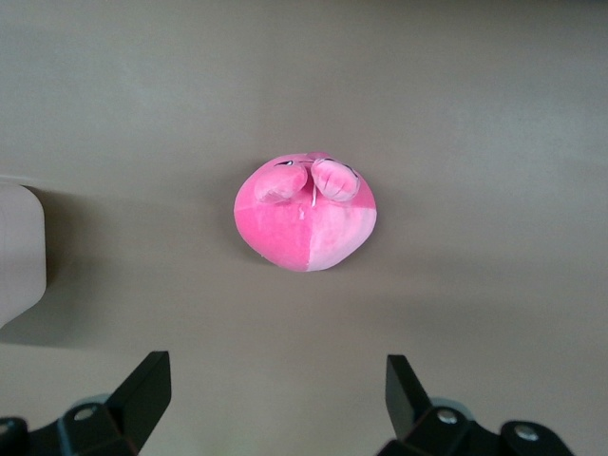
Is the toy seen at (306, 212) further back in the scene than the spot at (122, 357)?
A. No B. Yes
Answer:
A
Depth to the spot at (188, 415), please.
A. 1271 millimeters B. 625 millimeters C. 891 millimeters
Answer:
B
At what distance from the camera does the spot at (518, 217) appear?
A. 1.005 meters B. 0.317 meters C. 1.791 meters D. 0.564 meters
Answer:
D
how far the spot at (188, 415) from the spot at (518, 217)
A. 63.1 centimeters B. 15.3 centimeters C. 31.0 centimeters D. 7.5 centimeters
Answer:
A
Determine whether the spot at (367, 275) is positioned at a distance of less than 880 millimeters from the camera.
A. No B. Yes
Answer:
B
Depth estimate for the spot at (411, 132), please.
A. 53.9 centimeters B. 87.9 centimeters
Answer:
A
